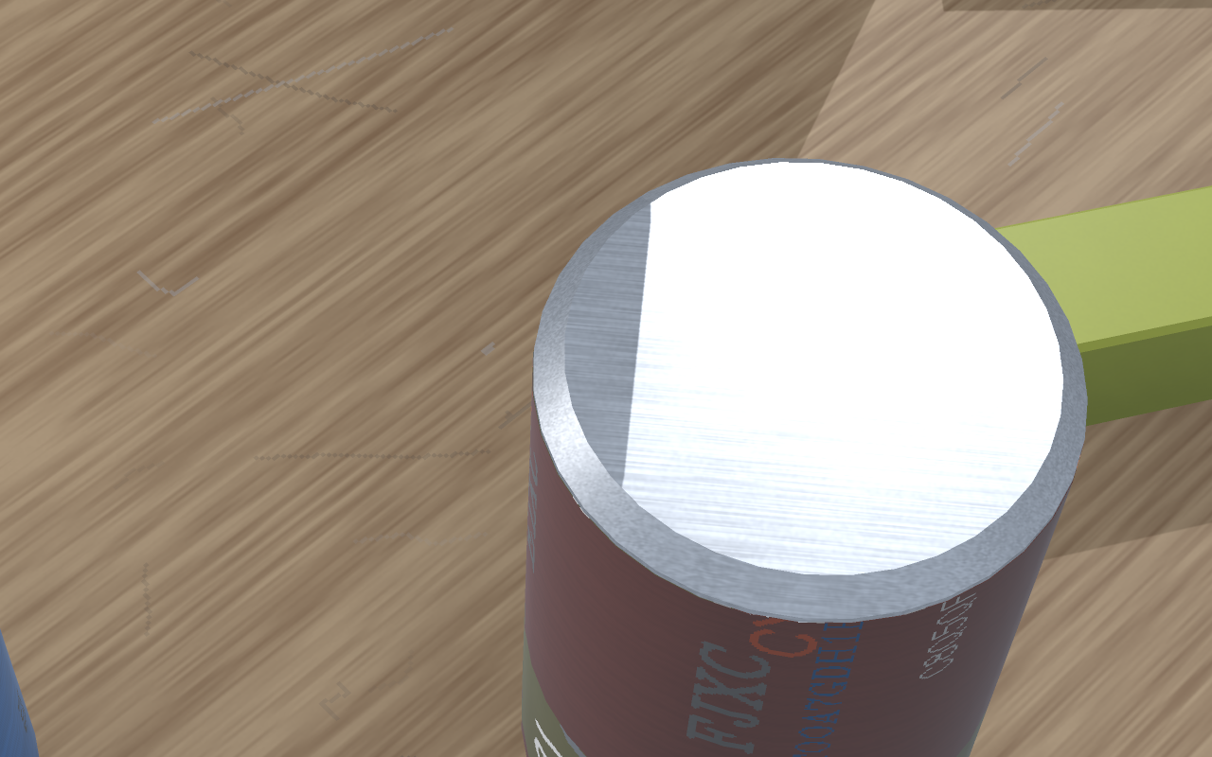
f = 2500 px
Prompt: Distance from camera: which is greater, the spot at pixel (810, 167) or the spot at pixel (712, 36)?
Response: spot at pixel (712, 36)

Prompt: Distance from camera: which is greater, the spot at pixel (893, 564) or the spot at pixel (548, 661)?
Response: spot at pixel (548, 661)

Prompt: Distance from camera: which is greater, the spot at pixel (733, 257) or the spot at pixel (353, 287)?
Response: spot at pixel (353, 287)

Prompt: What's the depth to the can at pixel (789, 469), in cm? Number only.
Response: 31.9

Prompt: Measure how far the spot at pixel (353, 287) and the can at pixel (789, 469) are from each other. In cm, please. Number only.
Response: 16.7

Prompt: the depth at the spot at pixel (661, 213), in cm? Number only.
Response: 34.2

Prompt: What distance separates the spot at pixel (810, 167) from the spot at pixel (712, 36), in cm? Number only.
Response: 16.5

